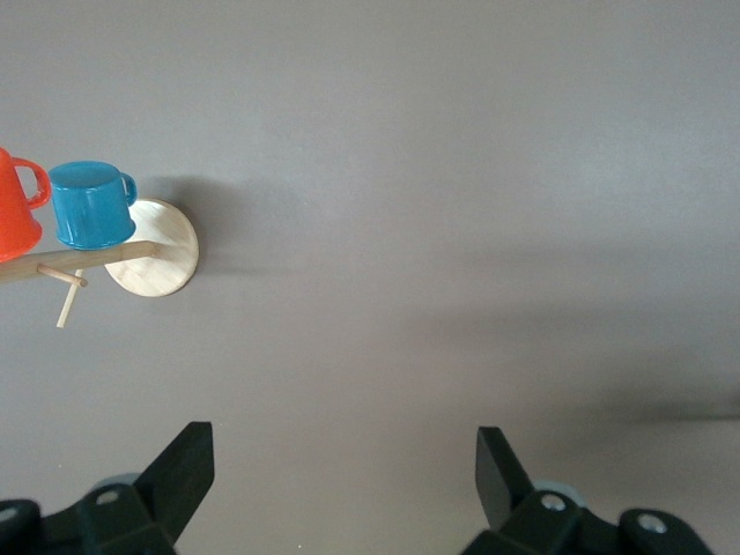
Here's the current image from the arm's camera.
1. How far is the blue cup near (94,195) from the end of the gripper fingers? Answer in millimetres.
Around 406 millimetres to the blue cup near (94,195).
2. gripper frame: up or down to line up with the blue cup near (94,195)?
It's up.
